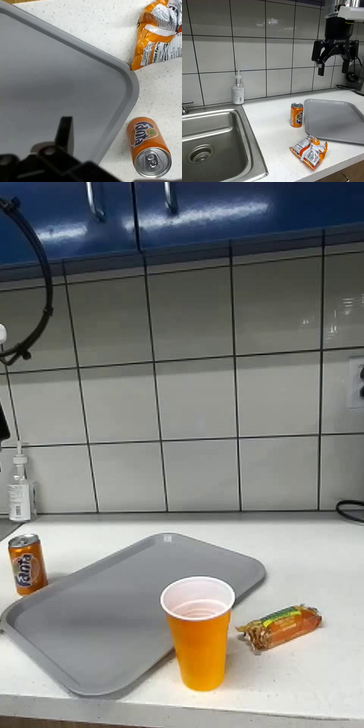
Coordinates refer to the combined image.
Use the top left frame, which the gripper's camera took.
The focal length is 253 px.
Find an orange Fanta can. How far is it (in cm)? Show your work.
Location: (147, 137)
Edge pixels: (130, 150), (165, 143)
Apparent size = sqrt((165 - 130)^2 + (150 - 143)^2) = 36 px
True size ≈ 5.2 cm
Distance from the camera = focal length * true size / apparent size = 253 * 5.2 / 36 = 36.5 cm
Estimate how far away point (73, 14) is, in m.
0.396
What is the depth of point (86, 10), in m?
0.393
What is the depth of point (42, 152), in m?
0.111
